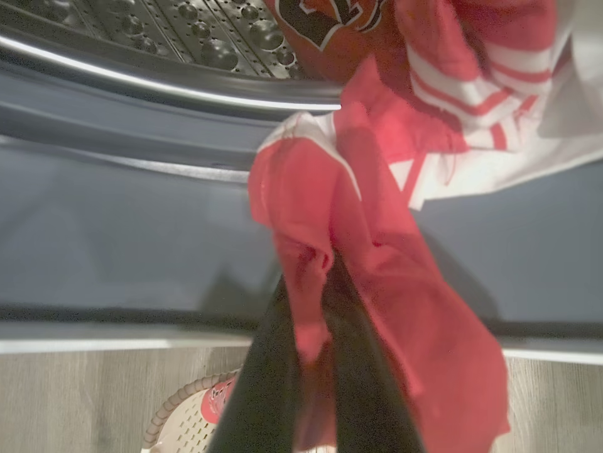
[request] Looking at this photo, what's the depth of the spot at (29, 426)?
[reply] approx. 0.389 m
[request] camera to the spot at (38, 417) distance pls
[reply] approx. 0.392 m
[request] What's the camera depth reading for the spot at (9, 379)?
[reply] approx. 0.401 m
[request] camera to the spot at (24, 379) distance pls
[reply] approx. 0.402 m
